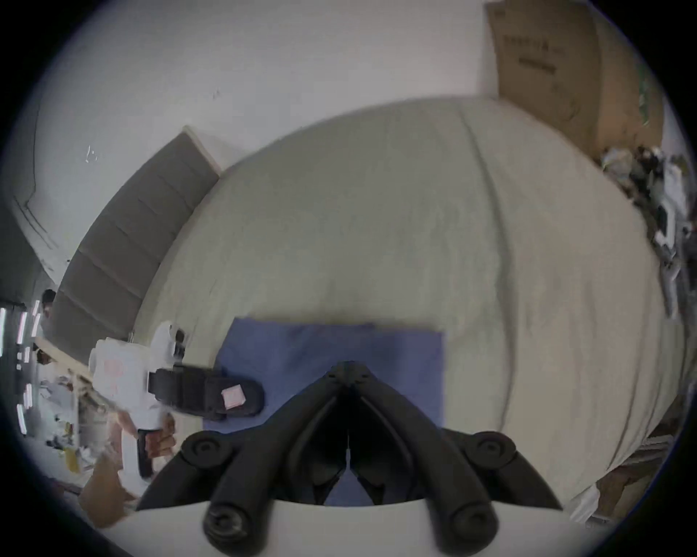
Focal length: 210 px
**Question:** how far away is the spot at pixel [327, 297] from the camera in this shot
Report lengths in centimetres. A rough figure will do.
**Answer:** 26 centimetres

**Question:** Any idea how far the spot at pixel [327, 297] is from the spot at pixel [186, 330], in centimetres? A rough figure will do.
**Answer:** 31 centimetres

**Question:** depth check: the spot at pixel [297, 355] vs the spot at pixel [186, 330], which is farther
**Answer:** the spot at pixel [186, 330]

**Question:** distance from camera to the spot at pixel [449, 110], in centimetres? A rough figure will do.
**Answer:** 49 centimetres

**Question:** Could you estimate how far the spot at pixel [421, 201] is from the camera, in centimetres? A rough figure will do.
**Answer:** 29 centimetres

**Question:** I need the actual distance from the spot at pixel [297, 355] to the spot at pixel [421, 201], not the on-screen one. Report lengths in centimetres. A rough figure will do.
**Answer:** 28 centimetres

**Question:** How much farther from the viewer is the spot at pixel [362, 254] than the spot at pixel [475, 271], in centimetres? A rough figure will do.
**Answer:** 7 centimetres

